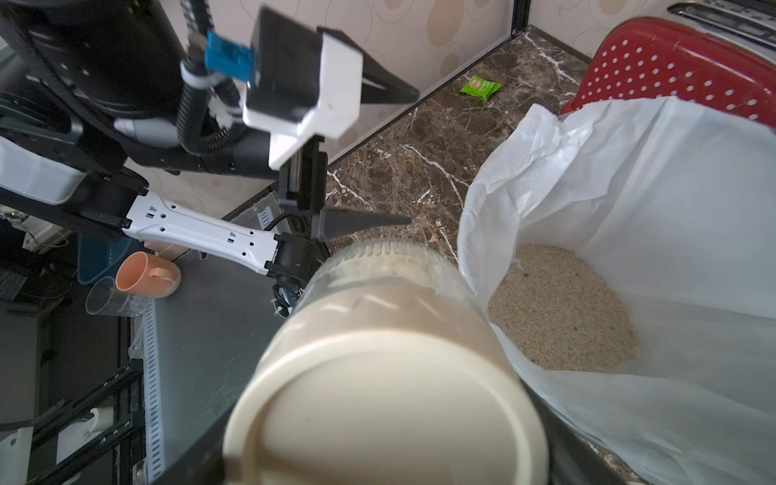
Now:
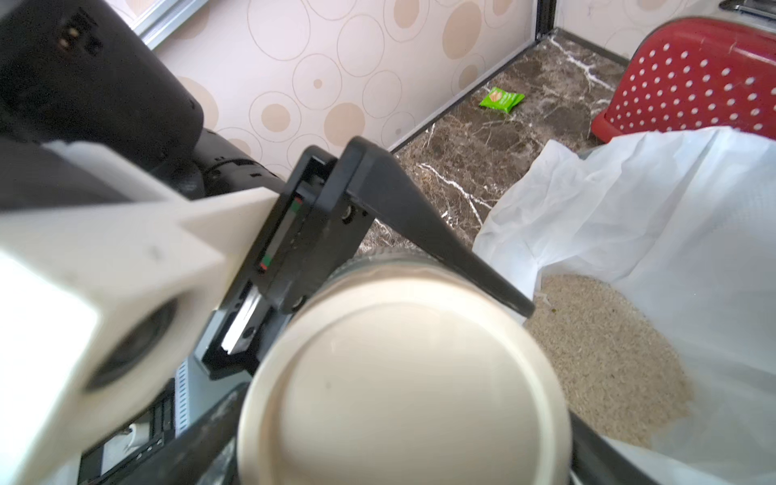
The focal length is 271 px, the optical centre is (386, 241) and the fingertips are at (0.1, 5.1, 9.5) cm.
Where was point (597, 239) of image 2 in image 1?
[568, 196]
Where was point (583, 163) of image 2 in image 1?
[561, 123]
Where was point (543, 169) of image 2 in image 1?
[527, 129]
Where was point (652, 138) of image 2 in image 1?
[617, 104]
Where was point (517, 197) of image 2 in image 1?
[503, 155]
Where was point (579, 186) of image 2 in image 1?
[557, 144]
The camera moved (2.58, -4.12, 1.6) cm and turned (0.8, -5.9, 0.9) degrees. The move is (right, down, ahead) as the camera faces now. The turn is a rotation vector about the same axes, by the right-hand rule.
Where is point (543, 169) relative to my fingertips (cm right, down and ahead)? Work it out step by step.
In image 1: (527, 129)
Lens distortion: small
Corrected for the turn = (527, 129) rotated by (-0.8, 5.9, -0.9) degrees = (562, 124)
Disparity in y = 124 - 169 = -45 px
Pixels from centre = 124 - 241 = -117 px
Depth = (focal length * move down - pixels from centre * move ahead) / disparity = (271 * (-4.12) - (-117) * 1.6) / (-45) = (-1116.52 - (-187.2)) / (-45) = -929.32 / (-45) = 20.7 cm
Right of the camera: about 12.0 cm
Down from the camera: about -5.1 cm
From the fingertips = (right, down, depth) - fingertips = (12.0, -5.1, 20.7) - (0.1, 5.1, 9.5) = (11.9, -10.2, 11.2) cm
Between the fingers? no
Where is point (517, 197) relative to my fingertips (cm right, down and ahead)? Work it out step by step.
In image 1: (503, 155)
Lens distortion: small
Corrected for the turn = (503, 155) rotated by (-0.8, 5.9, -0.9) degrees = (536, 153)
Disparity in y = 153 - 197 = -44 px
Pixels from centre = 153 - 241 = -88 px
Depth = (focal length * move down - pixels from centre * move ahead) / disparity = (271 * (-4.12) - (-88) * 1.6) / (-44) = (-1116.52 - (-140.8)) / (-44) = -975.72 / (-44) = 22.2 cm
Right of the camera: about 10.7 cm
Down from the camera: about -3.3 cm
From the fingertips = (right, down, depth) - fingertips = (10.7, -3.3, 22.2) - (0.1, 5.1, 9.5) = (10.6, -8.4, 12.7) cm
Between the fingers? no
